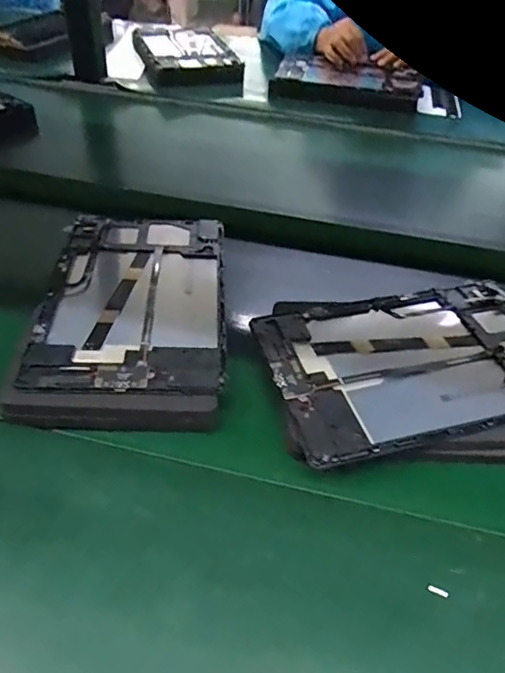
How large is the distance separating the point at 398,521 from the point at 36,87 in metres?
0.973

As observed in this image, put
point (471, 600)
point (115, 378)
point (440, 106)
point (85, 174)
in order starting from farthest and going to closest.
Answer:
1. point (85, 174)
2. point (440, 106)
3. point (115, 378)
4. point (471, 600)

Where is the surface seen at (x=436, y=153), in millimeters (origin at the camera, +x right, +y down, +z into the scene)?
(347, -344, 997)

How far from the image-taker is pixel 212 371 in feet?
1.275

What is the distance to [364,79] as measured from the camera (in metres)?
0.853

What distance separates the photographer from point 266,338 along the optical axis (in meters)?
0.426

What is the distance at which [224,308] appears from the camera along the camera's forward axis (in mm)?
450

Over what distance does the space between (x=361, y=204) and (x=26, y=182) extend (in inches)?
26.31

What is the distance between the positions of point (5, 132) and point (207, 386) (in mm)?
599

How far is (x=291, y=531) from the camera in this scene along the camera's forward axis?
0.329 metres

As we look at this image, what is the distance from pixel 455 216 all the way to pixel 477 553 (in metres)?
0.862

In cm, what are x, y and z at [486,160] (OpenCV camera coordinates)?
(43.4, -32.5, 98.0)

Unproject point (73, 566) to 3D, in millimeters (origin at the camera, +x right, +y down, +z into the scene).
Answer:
(-106, 136, 309)

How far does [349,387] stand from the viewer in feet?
1.277

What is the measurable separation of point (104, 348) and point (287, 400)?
145 millimetres

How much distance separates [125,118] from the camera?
87.6 centimetres

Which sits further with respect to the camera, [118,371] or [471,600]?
[118,371]

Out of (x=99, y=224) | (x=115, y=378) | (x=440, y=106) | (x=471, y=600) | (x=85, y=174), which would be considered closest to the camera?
(x=471, y=600)

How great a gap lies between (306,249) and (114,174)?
0.503 meters

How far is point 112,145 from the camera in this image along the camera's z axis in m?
0.909

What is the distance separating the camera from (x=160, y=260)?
1.626ft

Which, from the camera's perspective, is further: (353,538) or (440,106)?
(440,106)

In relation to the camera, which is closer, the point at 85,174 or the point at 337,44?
the point at 337,44
